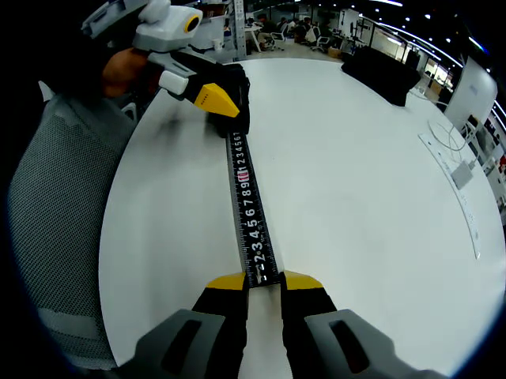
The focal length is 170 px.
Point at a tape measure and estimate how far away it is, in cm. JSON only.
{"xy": [254, 240], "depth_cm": 12.4}
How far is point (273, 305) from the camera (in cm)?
11.1
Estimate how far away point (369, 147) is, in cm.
19.5
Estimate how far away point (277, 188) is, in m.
0.166
